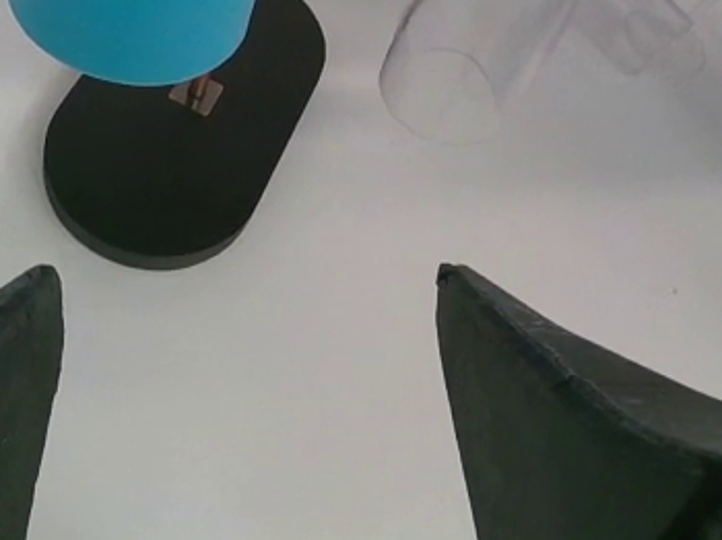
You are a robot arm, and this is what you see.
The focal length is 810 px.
Prompt: Work out how far the surface at column 252, row 446 is from the camera's viewpoint. Answer in a sentence.
Response: Seen from the camera, the surface at column 252, row 446 lies at a depth of 0.394 m.

Prompt: Need the closer of the surface at column 487, row 508 and the surface at column 95, row 89 to the camera. Answer in a sentence.
Response: When the surface at column 487, row 508 and the surface at column 95, row 89 are compared by distance to the camera, the closer is the surface at column 487, row 508.

Prompt: camera-to-surface at column 718, row 363 minus camera-to-surface at column 46, row 477? Answer in a sentence.
Response: Depth-wise, the surface at column 718, row 363 exceeds the surface at column 46, row 477 by 0.163 m.

Prompt: From the camera, how far is the surface at column 553, row 299? Answer in a sentence.
Response: Relative to the camera, the surface at column 553, row 299 sits at a depth of 0.494 m.

